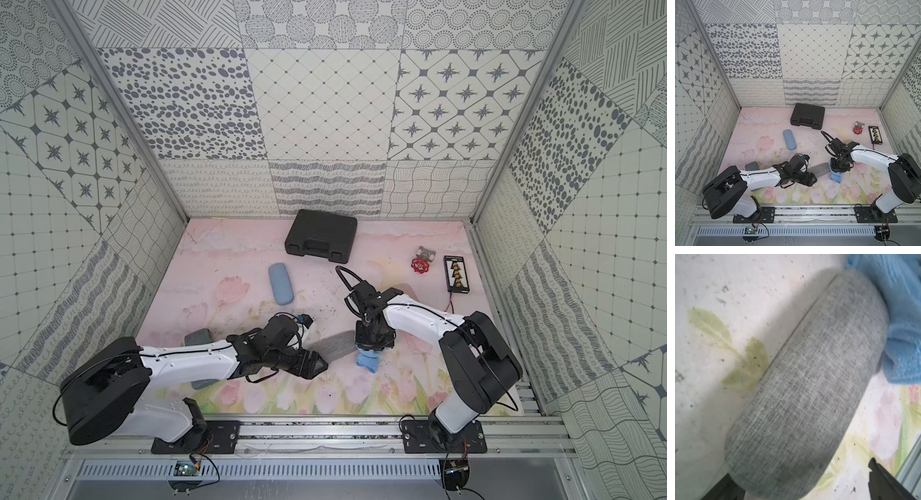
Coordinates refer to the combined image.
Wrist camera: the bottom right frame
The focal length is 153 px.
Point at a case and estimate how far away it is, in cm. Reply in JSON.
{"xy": [804, 395], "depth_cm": 8.4}
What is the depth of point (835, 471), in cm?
14.2
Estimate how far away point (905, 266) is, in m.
0.11
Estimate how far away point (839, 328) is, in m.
0.10
